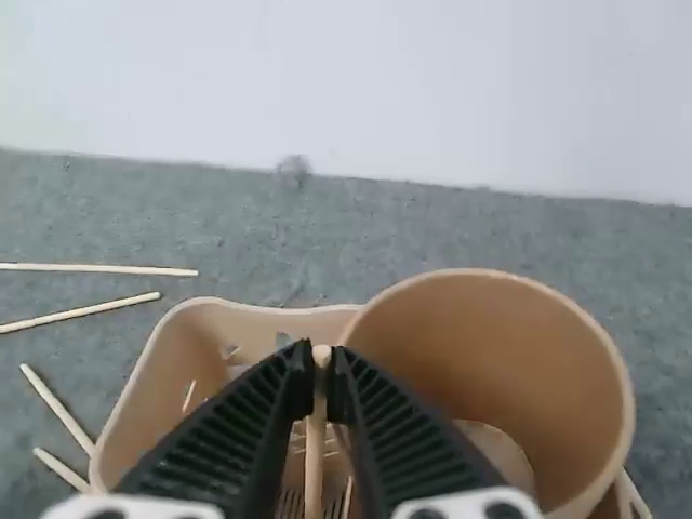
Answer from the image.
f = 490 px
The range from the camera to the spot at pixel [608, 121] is 40.0 centimetres.
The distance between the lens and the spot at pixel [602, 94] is 38.7 centimetres.
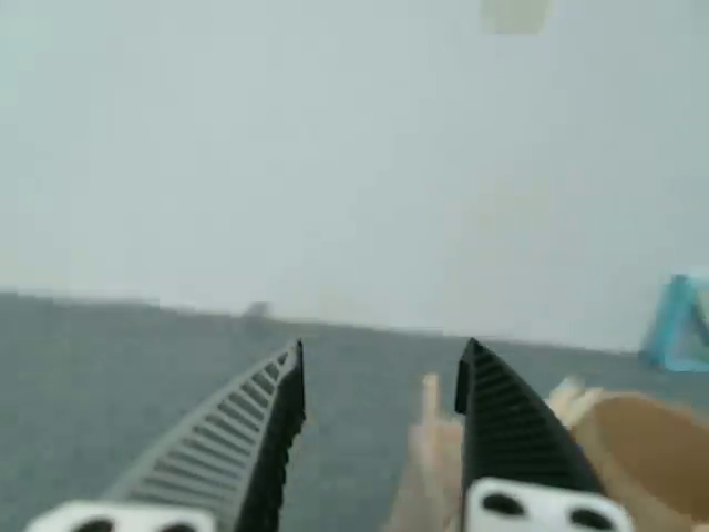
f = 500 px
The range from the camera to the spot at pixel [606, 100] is 43.0 centimetres.
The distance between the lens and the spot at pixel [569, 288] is 55.6 centimetres.
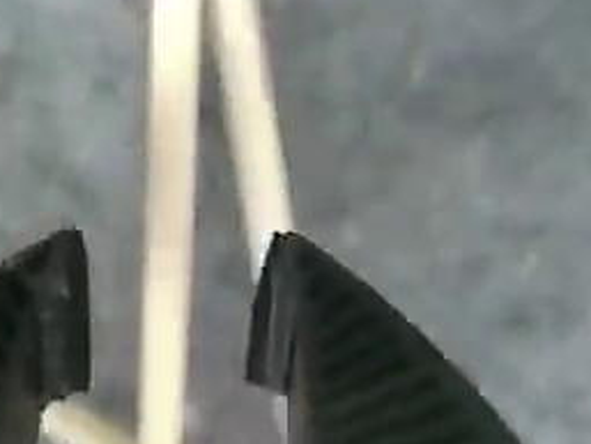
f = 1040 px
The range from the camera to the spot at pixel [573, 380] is 17.9 centimetres.
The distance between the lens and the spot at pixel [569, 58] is 15.0 centimetres.
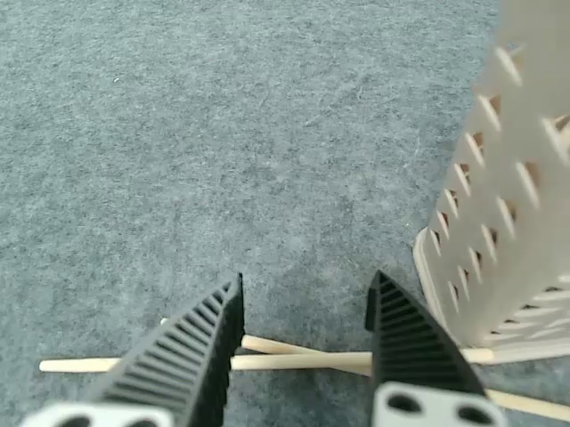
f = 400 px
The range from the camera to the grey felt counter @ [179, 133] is 22.0 centimetres.
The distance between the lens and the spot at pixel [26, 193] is 20.0 centimetres.
